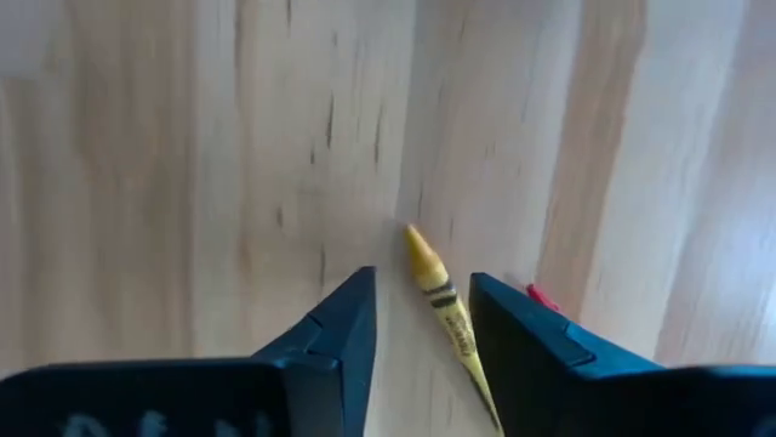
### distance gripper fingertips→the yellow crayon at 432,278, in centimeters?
Something like 0.8 centimeters.

